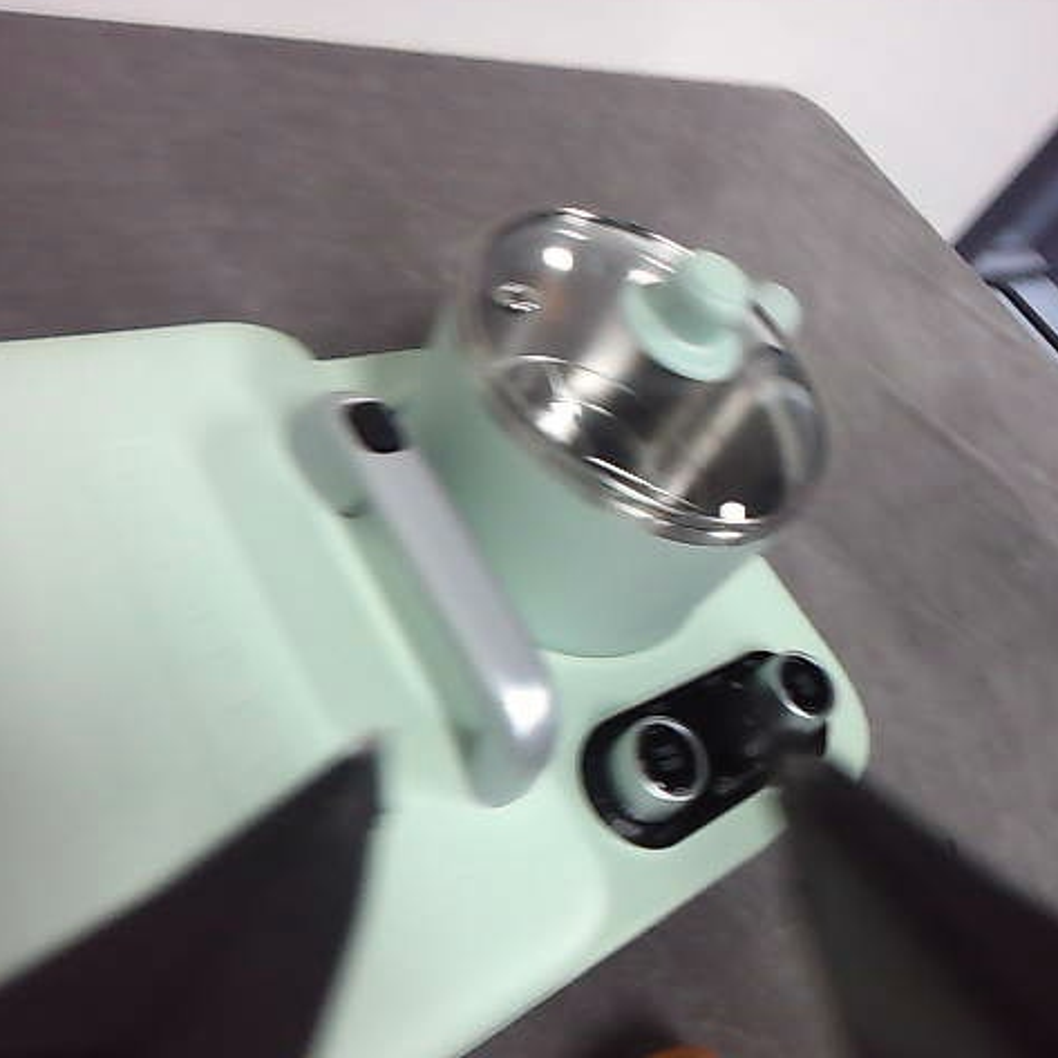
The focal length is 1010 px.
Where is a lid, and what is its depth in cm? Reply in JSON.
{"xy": [636, 359], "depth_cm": 36.6}
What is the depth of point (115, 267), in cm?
47.9
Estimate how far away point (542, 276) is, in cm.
37.6
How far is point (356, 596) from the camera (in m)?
0.330
